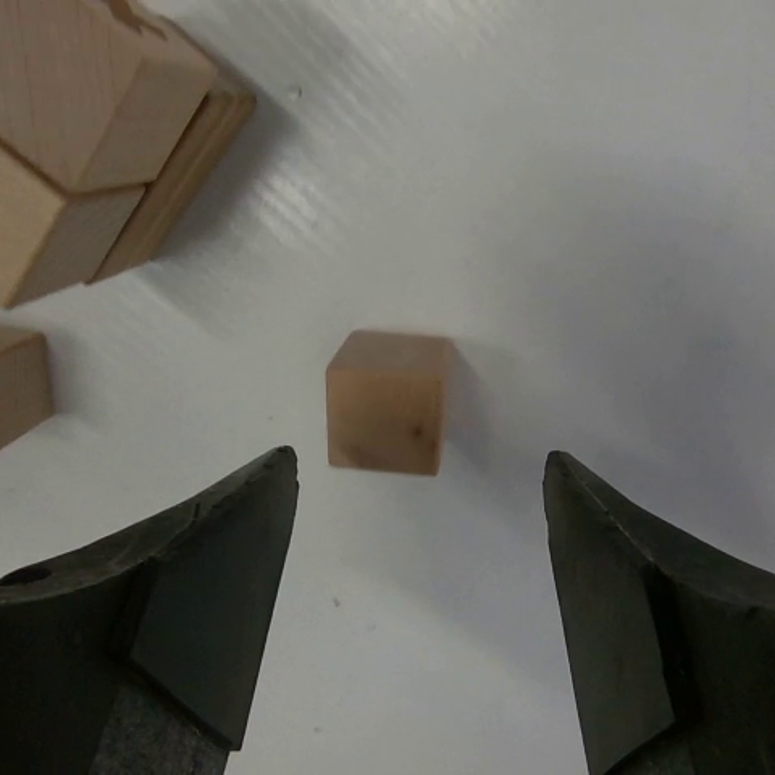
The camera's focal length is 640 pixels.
1. How wide is the small tan cube @ (386, 402), for grasping purposes? Reply in plain English.
3.1 cm wide.
